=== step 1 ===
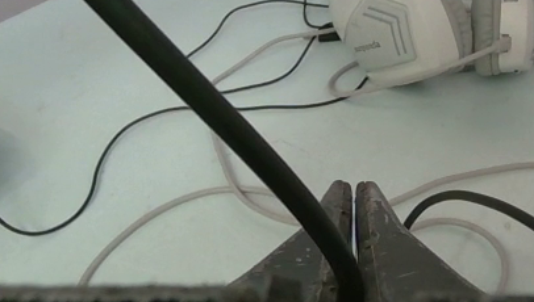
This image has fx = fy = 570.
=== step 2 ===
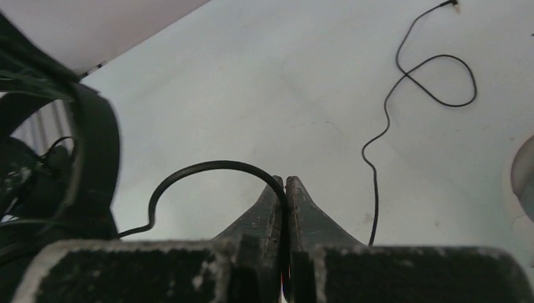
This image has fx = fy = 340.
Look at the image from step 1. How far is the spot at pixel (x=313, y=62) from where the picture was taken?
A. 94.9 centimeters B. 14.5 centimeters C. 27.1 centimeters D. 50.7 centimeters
D. 50.7 centimeters

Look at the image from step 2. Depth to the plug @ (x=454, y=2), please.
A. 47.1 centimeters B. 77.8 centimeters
A. 47.1 centimeters

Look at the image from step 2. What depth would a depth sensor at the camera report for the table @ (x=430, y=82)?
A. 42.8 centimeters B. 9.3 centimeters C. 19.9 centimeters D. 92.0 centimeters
A. 42.8 centimeters

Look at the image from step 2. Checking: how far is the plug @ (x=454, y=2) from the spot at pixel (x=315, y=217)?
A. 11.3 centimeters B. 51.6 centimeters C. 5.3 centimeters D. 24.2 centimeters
B. 51.6 centimeters

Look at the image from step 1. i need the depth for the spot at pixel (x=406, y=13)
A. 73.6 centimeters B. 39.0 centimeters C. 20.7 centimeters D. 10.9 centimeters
B. 39.0 centimeters

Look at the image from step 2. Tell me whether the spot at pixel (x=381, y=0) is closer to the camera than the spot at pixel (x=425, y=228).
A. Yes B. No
B. No

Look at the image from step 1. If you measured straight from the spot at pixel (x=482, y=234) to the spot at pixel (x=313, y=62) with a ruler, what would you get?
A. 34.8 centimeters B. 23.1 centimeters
B. 23.1 centimeters

